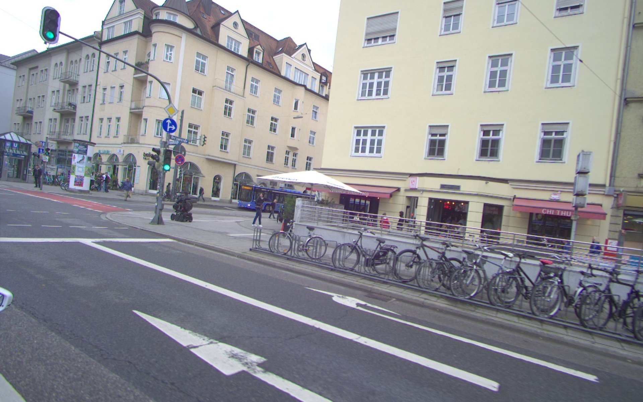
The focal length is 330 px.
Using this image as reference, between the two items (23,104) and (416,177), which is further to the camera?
(23,104)

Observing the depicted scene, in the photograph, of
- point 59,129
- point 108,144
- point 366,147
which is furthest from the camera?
point 59,129

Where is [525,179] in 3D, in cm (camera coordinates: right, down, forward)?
(1046, -155, 1709)

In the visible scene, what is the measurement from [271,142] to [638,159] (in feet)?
122

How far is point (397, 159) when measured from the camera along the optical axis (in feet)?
67.9

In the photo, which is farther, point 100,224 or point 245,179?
point 245,179

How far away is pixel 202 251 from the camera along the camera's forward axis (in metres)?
9.11

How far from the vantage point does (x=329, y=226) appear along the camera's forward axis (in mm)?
12835

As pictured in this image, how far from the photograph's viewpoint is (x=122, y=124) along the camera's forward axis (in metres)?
38.0

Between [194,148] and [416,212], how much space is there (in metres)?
27.5

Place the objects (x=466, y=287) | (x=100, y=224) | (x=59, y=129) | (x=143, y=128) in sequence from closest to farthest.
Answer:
(x=466, y=287) → (x=100, y=224) → (x=143, y=128) → (x=59, y=129)

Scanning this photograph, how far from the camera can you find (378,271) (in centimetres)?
855

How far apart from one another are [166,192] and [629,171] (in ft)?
110

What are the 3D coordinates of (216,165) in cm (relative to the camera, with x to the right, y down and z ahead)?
(-1263, -507, 3906)

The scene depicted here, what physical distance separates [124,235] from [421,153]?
631 inches

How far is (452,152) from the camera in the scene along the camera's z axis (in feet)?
62.4

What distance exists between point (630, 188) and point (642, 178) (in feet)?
1.89

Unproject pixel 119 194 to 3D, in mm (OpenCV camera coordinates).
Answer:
(-19339, -1378, 31372)

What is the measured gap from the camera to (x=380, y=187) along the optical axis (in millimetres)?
20752

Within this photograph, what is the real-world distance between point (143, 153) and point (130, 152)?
257 centimetres

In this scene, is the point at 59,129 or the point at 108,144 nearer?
the point at 108,144

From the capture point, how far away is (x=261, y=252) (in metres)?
9.61

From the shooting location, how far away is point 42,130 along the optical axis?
49.8 m
